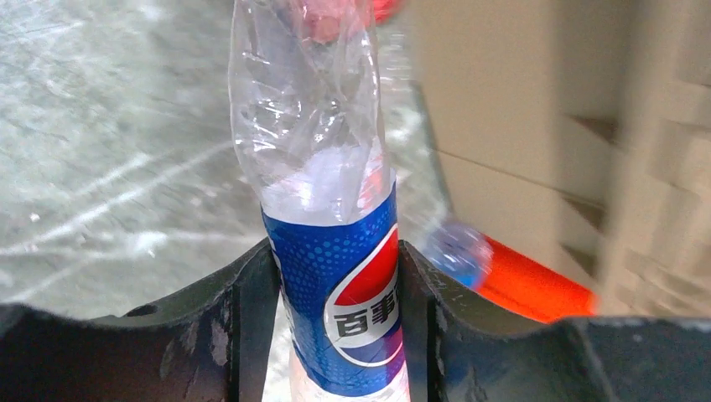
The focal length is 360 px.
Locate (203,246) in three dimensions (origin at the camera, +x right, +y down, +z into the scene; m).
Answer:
(-0.088, 0.025, 0.211)

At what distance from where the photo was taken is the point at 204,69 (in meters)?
0.18

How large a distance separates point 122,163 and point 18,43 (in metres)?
0.06

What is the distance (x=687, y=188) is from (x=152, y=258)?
25.3 centimetres

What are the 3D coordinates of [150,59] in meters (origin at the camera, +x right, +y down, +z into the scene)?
(-0.092, -0.064, 0.161)

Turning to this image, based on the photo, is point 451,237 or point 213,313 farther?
point 451,237

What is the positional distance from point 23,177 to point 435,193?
0.979ft

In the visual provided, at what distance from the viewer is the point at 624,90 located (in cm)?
15.4

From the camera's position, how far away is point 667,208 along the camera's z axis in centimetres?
16.0

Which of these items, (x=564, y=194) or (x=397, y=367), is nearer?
(x=397, y=367)

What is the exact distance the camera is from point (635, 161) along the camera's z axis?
15.5 cm

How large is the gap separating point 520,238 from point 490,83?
14.8 centimetres

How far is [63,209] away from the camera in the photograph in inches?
6.25

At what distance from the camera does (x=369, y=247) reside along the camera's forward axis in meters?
0.11

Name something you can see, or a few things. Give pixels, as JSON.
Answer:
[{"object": "Pepsi bottle", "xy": [312, 142]}]

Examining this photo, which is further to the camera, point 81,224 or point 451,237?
point 451,237

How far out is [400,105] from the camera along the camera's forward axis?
278 millimetres

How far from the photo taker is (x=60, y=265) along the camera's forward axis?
166 millimetres
